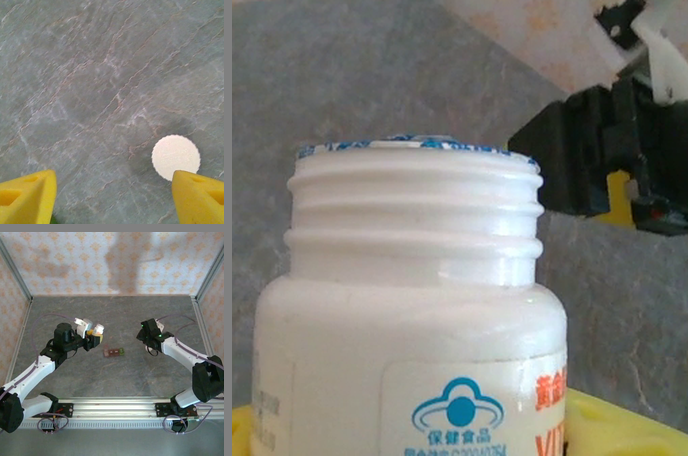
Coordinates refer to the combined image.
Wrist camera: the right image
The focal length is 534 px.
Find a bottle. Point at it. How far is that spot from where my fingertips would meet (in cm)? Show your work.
Where the fingertips would meet: pixel (405, 421), depth ≈ 9.4 cm
Bottle: pixel (405, 304), depth ≈ 6.0 cm
Ahead = object depth - fingertip depth = 6.0 - 9.4 = -3.4 cm
Right of the fingertips ≈ 0.0 cm
Down from the fingertips ≈ -2.6 cm
Total distance = √(ahead² + right² + down²) = √((-3.4)² + 0.0² + (-2.6)²) = 4.3 cm
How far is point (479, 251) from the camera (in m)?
0.064
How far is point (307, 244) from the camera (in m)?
0.067
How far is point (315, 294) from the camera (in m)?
0.064
